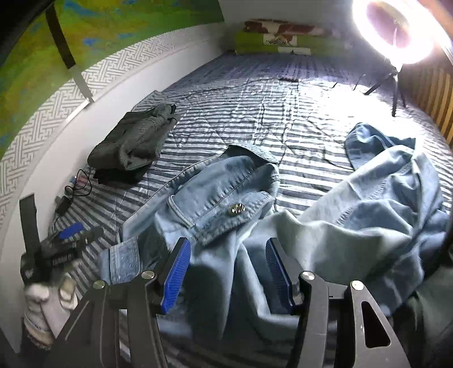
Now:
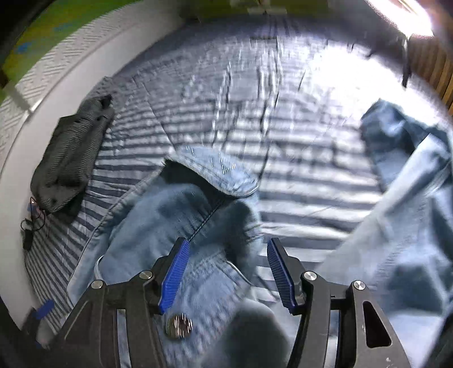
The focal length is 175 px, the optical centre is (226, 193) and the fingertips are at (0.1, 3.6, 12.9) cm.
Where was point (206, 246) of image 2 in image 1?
[249, 186]
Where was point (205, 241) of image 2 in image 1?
[249, 183]
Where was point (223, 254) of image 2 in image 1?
[258, 189]
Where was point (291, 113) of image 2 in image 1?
[301, 132]
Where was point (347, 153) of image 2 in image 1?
[333, 154]
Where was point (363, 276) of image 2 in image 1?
[337, 212]
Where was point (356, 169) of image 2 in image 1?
[338, 163]
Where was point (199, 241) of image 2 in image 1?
[246, 183]
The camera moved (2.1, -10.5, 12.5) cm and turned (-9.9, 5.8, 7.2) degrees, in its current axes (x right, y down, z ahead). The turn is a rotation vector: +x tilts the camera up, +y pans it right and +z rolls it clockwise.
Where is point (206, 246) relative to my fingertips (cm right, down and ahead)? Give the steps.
In image 1: (249, 186)
Lens distortion: small
Corrected for the turn = (249, 186) rotated by (9.9, -5.8, -7.2) degrees = (228, 154)
Shift in y = 154 − 246 = -92 px
Pixels from centre = 154 − 193 = -39 px
Depth = (focal length × move down − pixels from centre × move ahead) / shift = (175 × (-10.5) − (-39) × 12.5) / (-92) = (-1837.5 − (-487.5)) / (-92) = -1350 / (-92) = 14.7 cm
Right of the camera ≈ -1.8 cm
Down from the camera ≈ 4.7 cm
From the fingertips = (right, down, depth) − fingertips = (-1.8, 4.7, 14.7) − (0.1, 3.6, 12.9) = (-1.9, 1.1, 1.8) cm
Between the fingers? maybe
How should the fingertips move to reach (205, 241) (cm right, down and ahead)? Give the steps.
In image 1: (249, 183)
Lens distortion: small
Corrected for the turn = (249, 183) rotated by (9.9, -5.8, -7.2) degrees = (228, 151)
Shift in y = 151 − 241 = -90 px
Pixels from centre = 151 − 193 = -42 px
Depth = (focal length × move down − pixels from centre × move ahead) / shift = (175 × (-10.5) − (-42) × 12.5) / (-90) = (-1837.5 − (-525)) / (-90) = -1312.5 / (-90) = 14.6 cm
Right of the camera ≈ -1.8 cm
Down from the camera ≈ 4.2 cm
From the fingertips = (right, down, depth) − fingertips = (-1.8, 4.2, 14.6) − (0.1, 3.6, 12.9) = (-1.9, 0.6, 1.7) cm
Between the fingers? no
